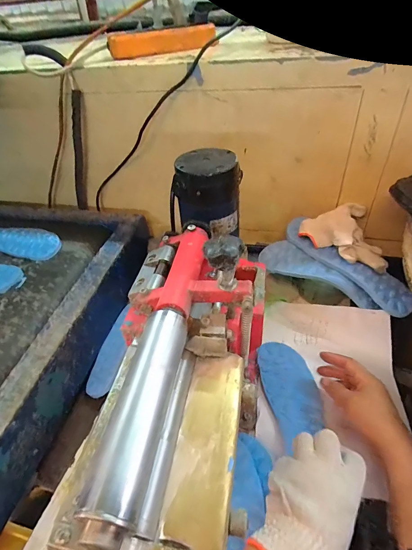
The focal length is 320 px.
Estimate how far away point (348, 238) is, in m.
0.538
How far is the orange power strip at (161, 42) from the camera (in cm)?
56.8
